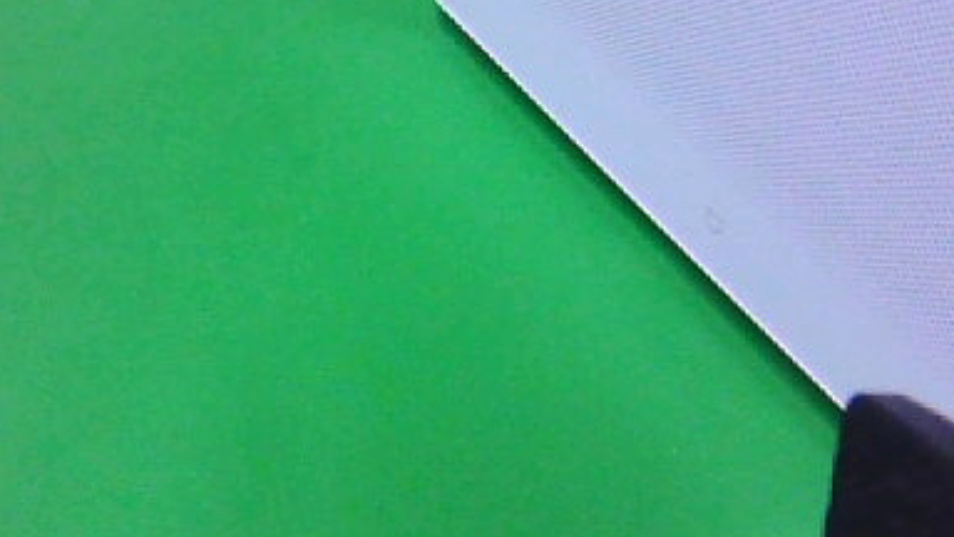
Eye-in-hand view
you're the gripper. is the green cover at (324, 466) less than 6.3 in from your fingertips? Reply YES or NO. NO
